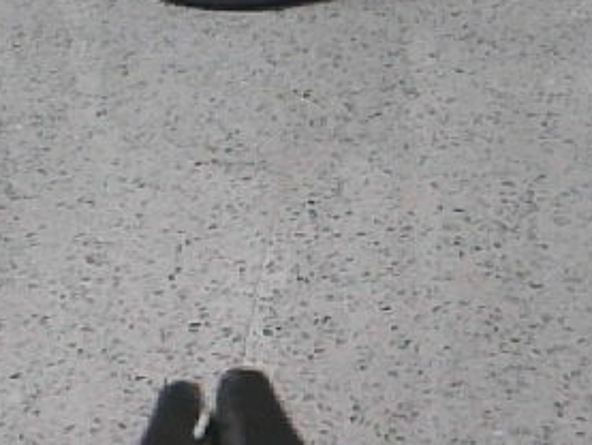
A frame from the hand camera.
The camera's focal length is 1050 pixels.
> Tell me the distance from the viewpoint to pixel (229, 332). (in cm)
It's roughly 31.5 centimeters from the lens.
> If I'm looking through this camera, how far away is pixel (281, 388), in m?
Roughly 0.299 meters from the viewpoint.
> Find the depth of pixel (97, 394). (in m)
It's roughly 0.298 meters from the lens.
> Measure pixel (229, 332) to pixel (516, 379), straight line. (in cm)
About 8.2 centimeters, straight-line.
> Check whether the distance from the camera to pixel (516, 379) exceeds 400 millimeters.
no
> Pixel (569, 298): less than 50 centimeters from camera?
yes
